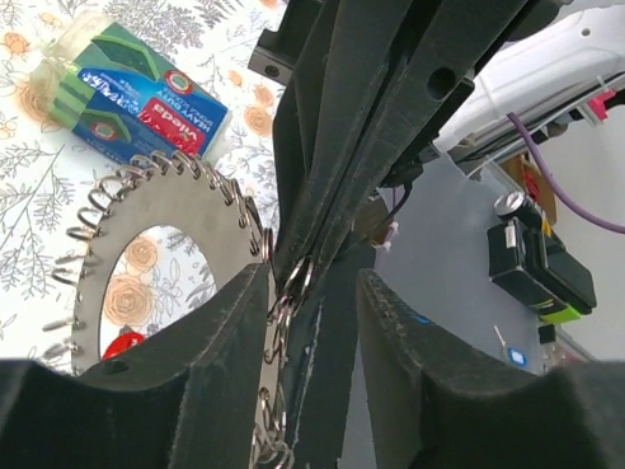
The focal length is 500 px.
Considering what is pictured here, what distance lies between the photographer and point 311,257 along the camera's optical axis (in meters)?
0.157

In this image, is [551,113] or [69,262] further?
[551,113]

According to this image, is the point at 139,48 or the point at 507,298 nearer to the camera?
the point at 139,48

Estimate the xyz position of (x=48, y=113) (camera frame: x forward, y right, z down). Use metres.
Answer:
(0.392, -0.210, -0.096)

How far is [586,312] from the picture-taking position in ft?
2.606

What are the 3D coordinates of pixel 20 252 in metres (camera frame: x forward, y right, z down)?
(0.342, -0.201, 0.012)

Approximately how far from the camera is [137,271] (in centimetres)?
39.3

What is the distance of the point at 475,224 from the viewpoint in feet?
2.627

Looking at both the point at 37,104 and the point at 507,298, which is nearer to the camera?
the point at 37,104

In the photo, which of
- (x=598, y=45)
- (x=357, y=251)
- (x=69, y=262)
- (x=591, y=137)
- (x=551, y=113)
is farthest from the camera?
(x=591, y=137)

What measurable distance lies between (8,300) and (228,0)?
43.8cm

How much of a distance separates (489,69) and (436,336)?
0.425m

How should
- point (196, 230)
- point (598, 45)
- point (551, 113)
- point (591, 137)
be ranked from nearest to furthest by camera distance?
point (196, 230), point (598, 45), point (551, 113), point (591, 137)

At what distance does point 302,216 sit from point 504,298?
0.697m

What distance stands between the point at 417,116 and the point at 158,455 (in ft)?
0.405

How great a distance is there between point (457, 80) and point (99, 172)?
1.104ft

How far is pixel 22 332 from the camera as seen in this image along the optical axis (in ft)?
1.067

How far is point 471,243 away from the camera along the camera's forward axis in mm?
772

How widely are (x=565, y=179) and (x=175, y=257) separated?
287.8 cm

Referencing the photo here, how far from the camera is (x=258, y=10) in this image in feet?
2.084

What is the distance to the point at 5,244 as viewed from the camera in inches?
13.30

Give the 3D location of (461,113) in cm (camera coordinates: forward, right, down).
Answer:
(46.5, 14.1, -11.4)

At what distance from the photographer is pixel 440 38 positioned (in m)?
0.140
